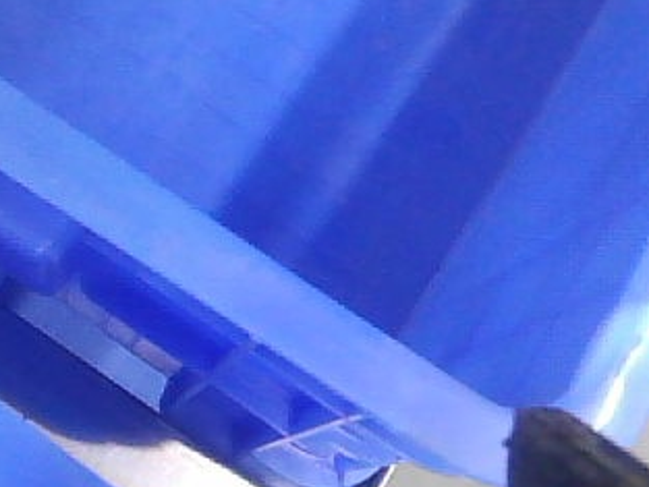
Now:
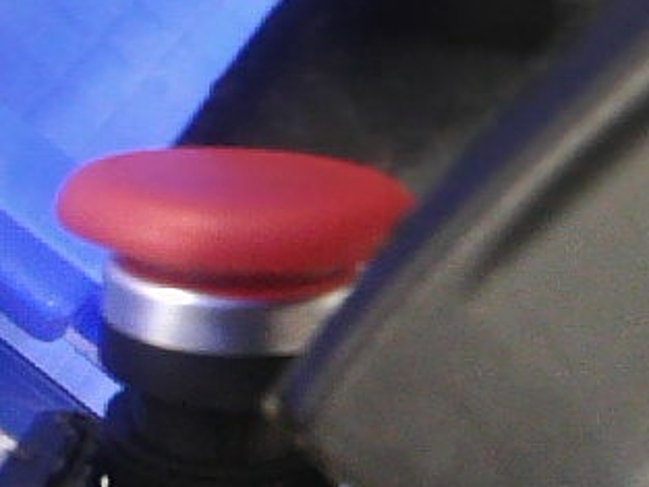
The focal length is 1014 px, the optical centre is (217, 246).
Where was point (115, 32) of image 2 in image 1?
[127, 32]
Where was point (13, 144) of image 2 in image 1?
out of view
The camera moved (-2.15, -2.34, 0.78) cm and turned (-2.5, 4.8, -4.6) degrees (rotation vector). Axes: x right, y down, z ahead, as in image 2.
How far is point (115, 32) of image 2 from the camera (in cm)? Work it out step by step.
In image 1: (127, 32)
Lens distortion: small
Corrected for the turn = (127, 32) rotated by (2.5, -4.8, 4.6) degrees = (59, -27)
Disparity in y = -27 - 32 = -59 px
Pixels from centre = -27 - 246 = -273 px
Depth = (focal length * move down - pixels from centre * move ahead) / disparity = (1014 * (-2.34) - (-273) * 0.78) / (-59) = (-2372.76 - (-212.94)) / (-59) = -2159.82 / (-59) = 36.6 cm
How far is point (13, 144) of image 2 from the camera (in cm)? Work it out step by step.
In image 1: out of view, so can't triangulate
Depth ≈ 18.5 cm
